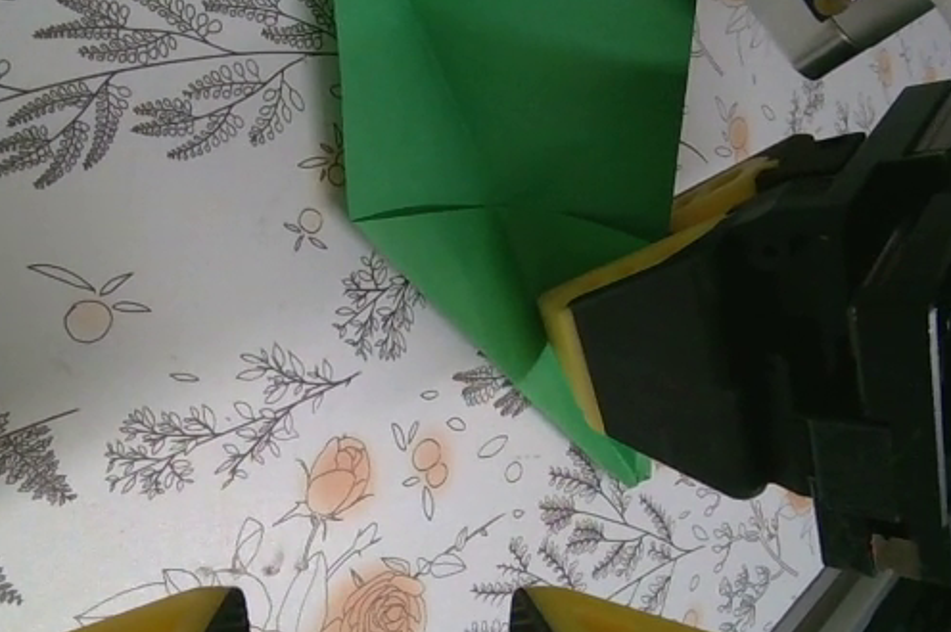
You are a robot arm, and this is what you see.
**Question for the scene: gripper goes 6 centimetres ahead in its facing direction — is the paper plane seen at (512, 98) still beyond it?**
Yes

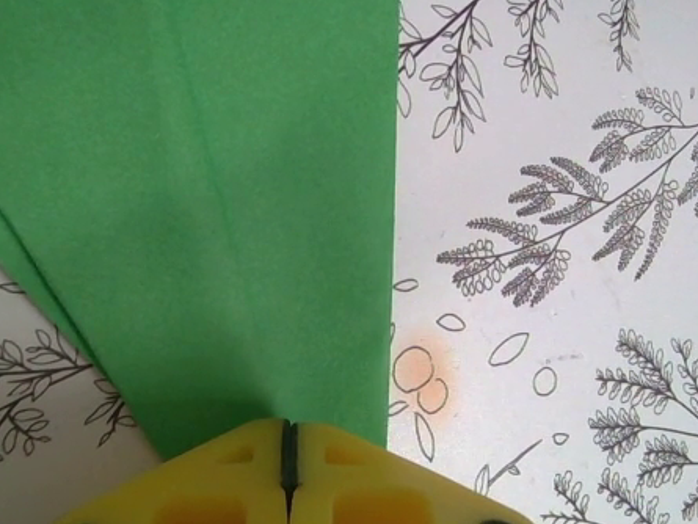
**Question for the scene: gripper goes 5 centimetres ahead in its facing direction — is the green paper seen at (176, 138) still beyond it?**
No

